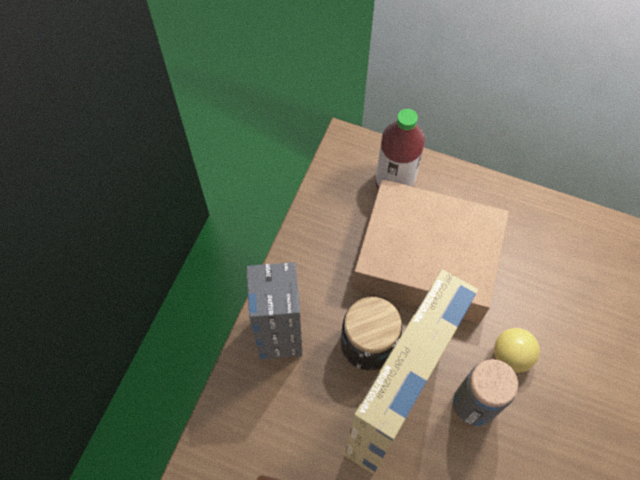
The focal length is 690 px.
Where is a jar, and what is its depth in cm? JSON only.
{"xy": [485, 392], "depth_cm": 91.9}
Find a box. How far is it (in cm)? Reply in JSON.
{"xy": [275, 310], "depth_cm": 90.0}
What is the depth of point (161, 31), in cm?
222.0
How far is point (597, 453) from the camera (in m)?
1.014
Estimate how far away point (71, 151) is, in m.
1.143
